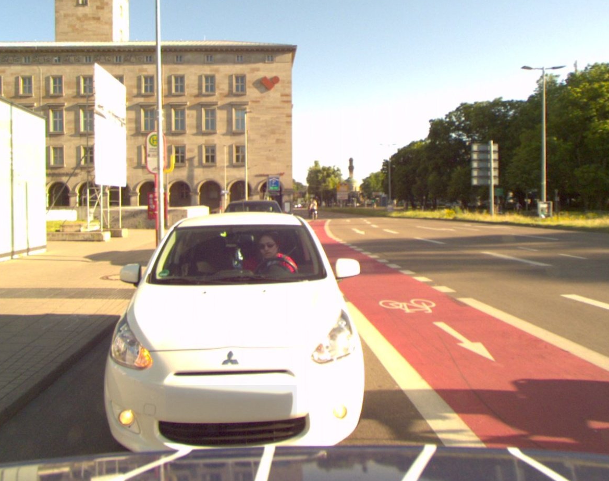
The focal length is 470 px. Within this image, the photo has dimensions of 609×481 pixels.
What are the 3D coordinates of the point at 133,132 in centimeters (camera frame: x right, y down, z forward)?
(-2029, -1277, 5357)

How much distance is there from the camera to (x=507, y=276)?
33.5 ft

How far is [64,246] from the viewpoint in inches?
658

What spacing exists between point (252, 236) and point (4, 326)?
418 centimetres

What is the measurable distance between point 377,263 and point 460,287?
369 cm

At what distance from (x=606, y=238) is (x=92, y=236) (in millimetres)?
19029

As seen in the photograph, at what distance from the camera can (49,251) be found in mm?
15117

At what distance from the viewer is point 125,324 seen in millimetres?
3095

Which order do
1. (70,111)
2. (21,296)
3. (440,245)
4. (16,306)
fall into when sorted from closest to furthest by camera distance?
(16,306) < (21,296) < (440,245) < (70,111)

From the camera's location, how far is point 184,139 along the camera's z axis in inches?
2136

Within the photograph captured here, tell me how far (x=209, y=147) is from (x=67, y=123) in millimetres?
17144

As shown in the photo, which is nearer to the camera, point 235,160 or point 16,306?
point 16,306

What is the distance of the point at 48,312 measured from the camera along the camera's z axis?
691cm

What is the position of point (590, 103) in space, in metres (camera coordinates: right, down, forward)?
(32.34, -15.86, 55.88)

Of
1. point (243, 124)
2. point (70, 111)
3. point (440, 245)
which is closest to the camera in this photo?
point (440, 245)

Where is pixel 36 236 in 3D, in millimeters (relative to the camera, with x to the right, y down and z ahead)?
(-7987, -132, 13485)

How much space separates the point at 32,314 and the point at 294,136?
5071 cm

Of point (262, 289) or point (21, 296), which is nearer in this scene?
point (262, 289)

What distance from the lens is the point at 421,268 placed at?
11.6m

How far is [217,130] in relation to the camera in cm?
5440

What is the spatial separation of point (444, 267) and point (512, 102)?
237 ft

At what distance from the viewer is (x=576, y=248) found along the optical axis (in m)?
15.0

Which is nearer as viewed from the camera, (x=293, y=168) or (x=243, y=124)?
(x=293, y=168)
